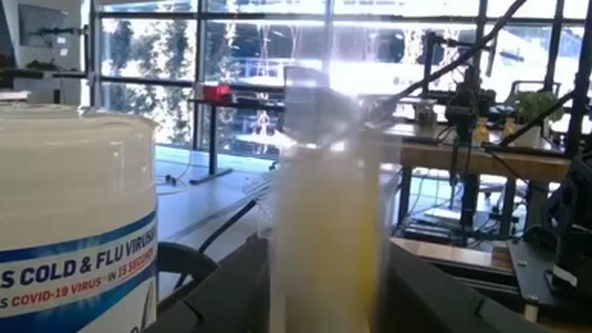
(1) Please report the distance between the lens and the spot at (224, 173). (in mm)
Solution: 4622 millimetres
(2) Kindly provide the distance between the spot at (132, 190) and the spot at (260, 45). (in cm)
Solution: 462.5 centimetres
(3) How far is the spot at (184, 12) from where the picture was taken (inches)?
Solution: 190.1 inches
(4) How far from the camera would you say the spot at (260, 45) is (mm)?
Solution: 4635 millimetres
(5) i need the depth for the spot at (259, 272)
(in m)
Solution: 0.085 metres
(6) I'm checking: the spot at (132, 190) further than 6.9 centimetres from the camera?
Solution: yes
